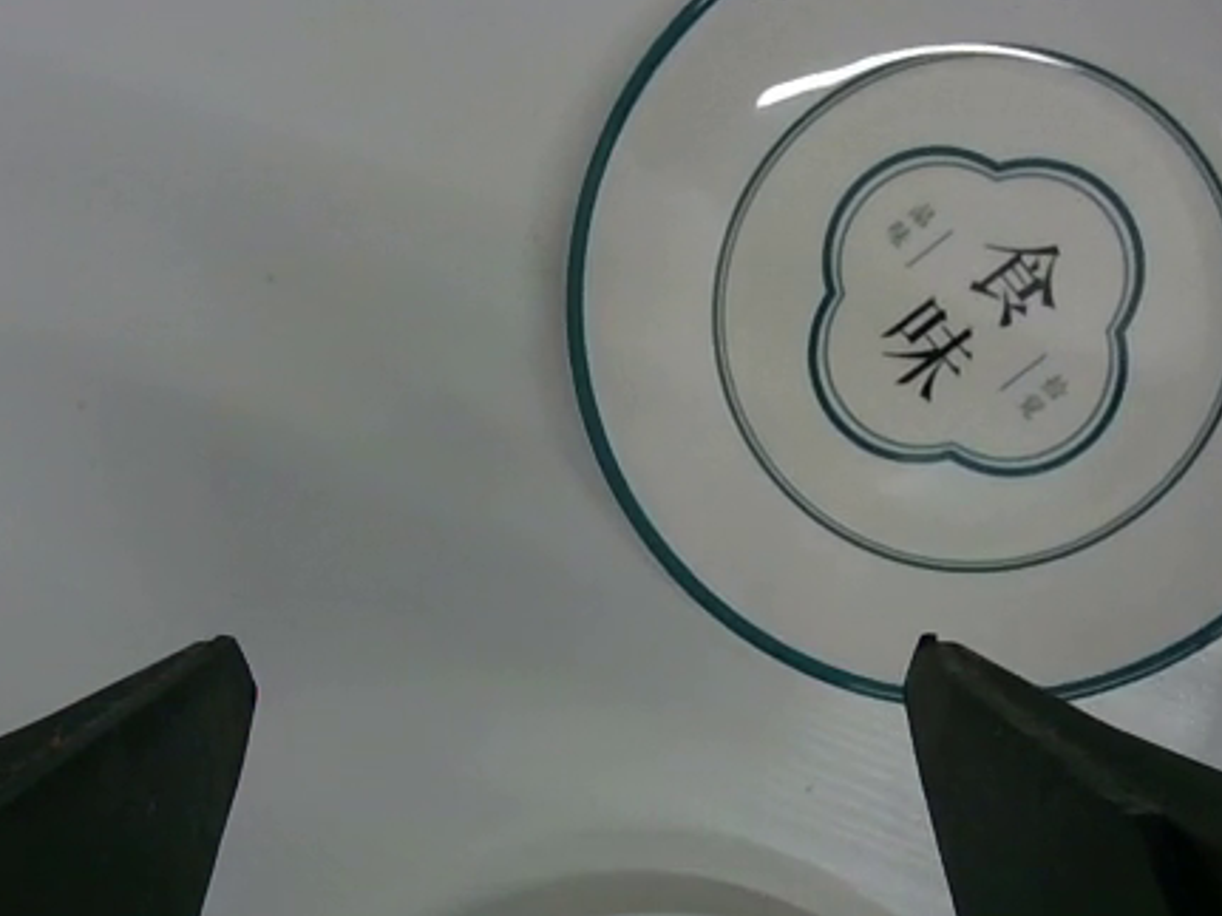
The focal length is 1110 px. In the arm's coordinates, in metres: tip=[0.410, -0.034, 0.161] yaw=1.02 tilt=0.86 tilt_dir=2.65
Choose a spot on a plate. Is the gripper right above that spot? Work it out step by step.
Plate: at (993, 265)
Going straight down, the gripper lands at: (641, 592)
Error right in the picture ≈ 0.091 m
Error up in the picture ≈ 0.083 m
Picture right, in the arm's axes = (cos(yaw), sin(yaw)) = (cos(1.02), sin(1.02)) = (0.523, 0.852)
Picture up, in the arm's axes = (-sin(yaw), cos(yaw)) = (-0.852, 0.523)
Move = error right × picture right + error up × picture up = 0.091 × (0.523, 0.852) + 0.083 × (-0.852, 0.523) = (-0.023, 0.121) m
Goal = tip + move = (0.410, -0.034) + (-0.023, 0.121) = (0.387, 0.087) m
Length of the move = √((-0.023)² + 0.121²) = 0.123 m
Lined up (within 0.02 m)? 0.123 ≥ 0.02, so no
